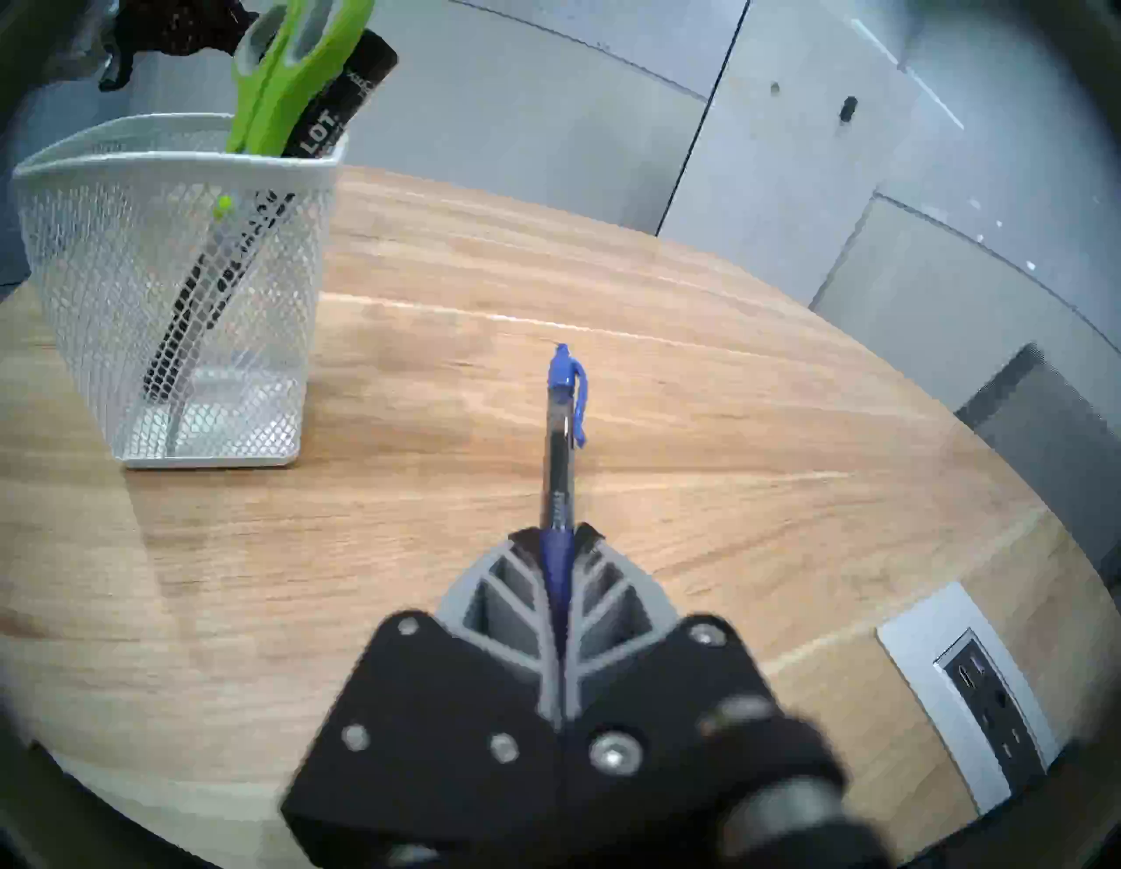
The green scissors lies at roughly 11.9 centimeters from the camera.
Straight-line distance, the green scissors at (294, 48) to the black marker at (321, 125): 3.1 centimeters.
